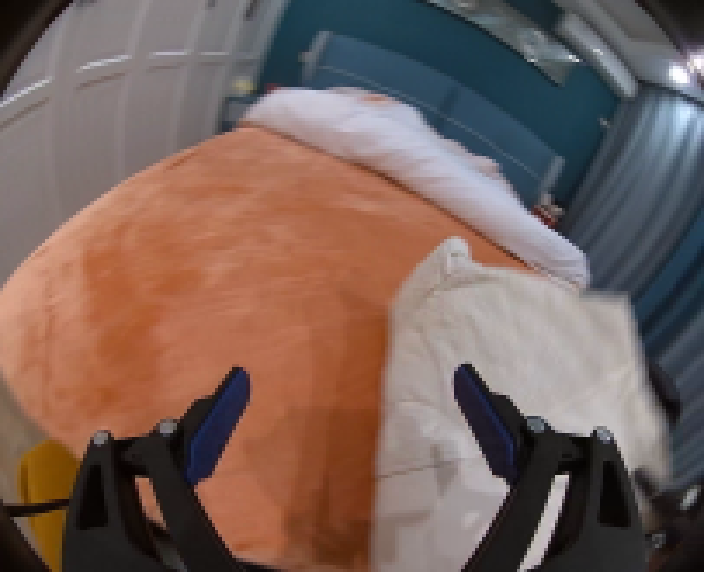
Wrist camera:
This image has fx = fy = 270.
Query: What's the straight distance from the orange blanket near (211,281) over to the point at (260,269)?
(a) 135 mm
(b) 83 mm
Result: b
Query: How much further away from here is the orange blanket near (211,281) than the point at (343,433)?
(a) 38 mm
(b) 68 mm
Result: b
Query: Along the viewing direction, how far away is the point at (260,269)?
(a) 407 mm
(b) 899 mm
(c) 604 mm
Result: a
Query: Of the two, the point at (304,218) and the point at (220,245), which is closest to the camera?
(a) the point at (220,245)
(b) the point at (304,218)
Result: a
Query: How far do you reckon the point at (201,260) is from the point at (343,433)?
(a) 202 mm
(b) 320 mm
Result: b
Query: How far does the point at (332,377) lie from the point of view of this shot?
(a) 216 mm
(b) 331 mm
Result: b
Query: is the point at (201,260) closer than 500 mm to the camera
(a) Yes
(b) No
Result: a
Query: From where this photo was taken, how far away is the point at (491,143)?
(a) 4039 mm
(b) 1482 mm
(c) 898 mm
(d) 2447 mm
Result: b
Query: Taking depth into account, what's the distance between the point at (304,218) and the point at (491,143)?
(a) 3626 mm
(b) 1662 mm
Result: b
